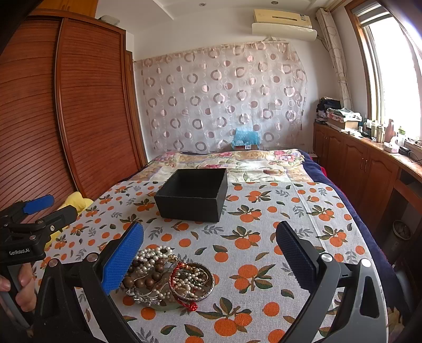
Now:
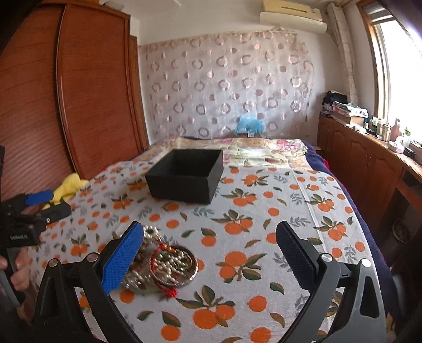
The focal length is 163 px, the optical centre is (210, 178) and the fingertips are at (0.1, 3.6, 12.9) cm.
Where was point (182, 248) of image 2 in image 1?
[198, 265]
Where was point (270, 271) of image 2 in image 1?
[280, 280]
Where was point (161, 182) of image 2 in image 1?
[170, 203]
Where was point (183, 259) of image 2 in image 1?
[199, 275]
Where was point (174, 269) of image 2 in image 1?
[192, 284]
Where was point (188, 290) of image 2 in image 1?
[207, 303]
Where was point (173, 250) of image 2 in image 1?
[190, 268]
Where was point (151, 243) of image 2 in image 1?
[167, 262]
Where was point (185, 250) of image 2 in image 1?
[200, 267]
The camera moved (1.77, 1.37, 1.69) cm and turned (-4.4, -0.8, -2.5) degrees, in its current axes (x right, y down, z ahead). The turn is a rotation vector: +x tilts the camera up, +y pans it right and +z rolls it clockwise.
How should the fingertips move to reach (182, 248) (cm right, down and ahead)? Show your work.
Match in image 1: (198, 265)
Lens distortion: significant, but it mostly cancels in the depth
Corrected for the turn = (198, 265) rotated by (4.4, 0.8, 2.5) degrees = (197, 249)
Disparity in x = 197 - 182 = 15 px
Pixels from centre = 197 - 210 = -13 px
Depth = (focal length · move right - pixels from centre · move ahead) / disparity = (163 · 1.77 - (-13) · 1.69) / 15 = (288.51 - (-21.97)) / 15 = 310.48 / 15 = 20.7 cm
Right of the camera ≈ -3.8 cm
Down from the camera ≈ 9.8 cm
Offset = (right, down, depth) - fingertips = (-3.8, 9.8, 20.7) - (0.1, 3.6, 12.9) = (-3.9, 6.2, 7.8) cm
Would the fingertips close on that exact spot? no
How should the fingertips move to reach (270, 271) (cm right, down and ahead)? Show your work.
Match in image 1: (280, 280)
Lens distortion: too large to triangulate
Estimated depth ≈ 16.7 cm
Right of the camera ≈ 7.5 cm
Down from the camera ≈ 11.6 cm
Offset = (right, down, depth) - fingertips = (7.5, 11.6, 16.7) - (0.1, 3.6, 12.9) = (7.4, 8.0, 3.8) cm
Would the fingertips close on that exact spot? no
